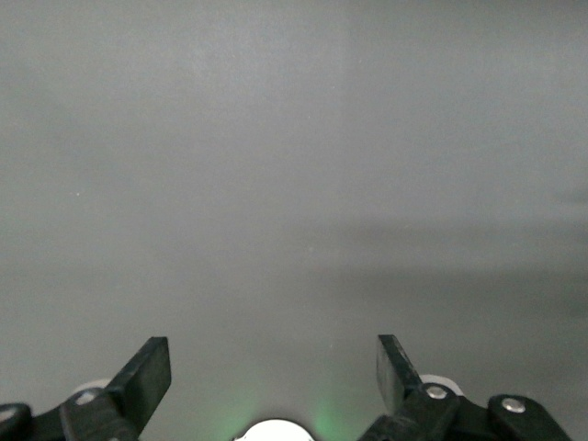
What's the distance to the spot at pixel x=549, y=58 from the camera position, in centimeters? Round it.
About 49 cm from the camera.
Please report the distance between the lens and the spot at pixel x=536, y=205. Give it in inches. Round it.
Roughly 21 in.
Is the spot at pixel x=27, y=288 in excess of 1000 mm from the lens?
no
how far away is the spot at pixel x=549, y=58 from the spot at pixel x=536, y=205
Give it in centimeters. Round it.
About 21 cm, straight-line.
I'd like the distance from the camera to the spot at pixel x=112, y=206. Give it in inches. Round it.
It's roughly 23 in from the lens.
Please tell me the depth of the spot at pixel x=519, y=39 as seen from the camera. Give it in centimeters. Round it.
I'd estimate 49 cm.
